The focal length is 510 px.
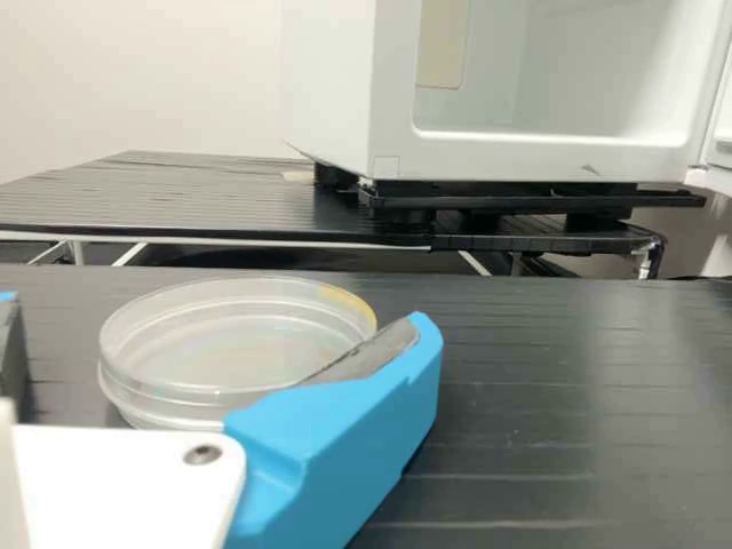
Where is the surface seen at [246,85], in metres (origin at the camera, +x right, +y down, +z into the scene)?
(-0.190, -0.301, 0.826)

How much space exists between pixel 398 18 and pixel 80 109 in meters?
0.671

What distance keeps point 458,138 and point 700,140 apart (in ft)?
0.722

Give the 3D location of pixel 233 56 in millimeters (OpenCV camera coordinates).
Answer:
(-206, -339, 810)

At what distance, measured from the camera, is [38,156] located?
824 millimetres

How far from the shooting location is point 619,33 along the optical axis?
0.499m

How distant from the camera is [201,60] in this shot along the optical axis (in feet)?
2.642

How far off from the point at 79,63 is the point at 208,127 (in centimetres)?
20.5

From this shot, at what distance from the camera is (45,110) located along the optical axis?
0.804 metres

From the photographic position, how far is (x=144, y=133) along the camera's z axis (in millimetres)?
832

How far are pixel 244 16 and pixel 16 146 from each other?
414mm

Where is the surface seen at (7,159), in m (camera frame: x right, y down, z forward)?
(-0.569, -0.181, 0.821)

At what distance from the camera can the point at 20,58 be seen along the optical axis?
774 mm

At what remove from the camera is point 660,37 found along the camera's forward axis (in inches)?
18.00

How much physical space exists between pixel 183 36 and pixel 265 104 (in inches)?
6.02

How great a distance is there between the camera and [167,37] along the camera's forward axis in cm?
78.8

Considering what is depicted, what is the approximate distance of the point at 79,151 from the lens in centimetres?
82.7
